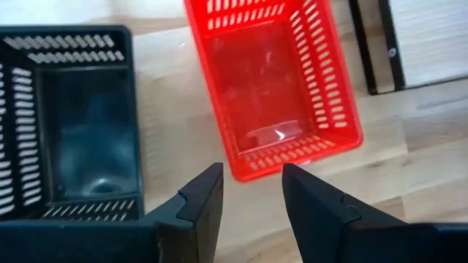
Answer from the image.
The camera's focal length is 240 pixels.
Query: Does the red basket near [272, 81] fall outside a 30 cm radius around the gripper's fingertips? Yes or no?
Result: no
Query: Is the black basket near [70, 120] to the left or right of the gripper in the image?
Result: left
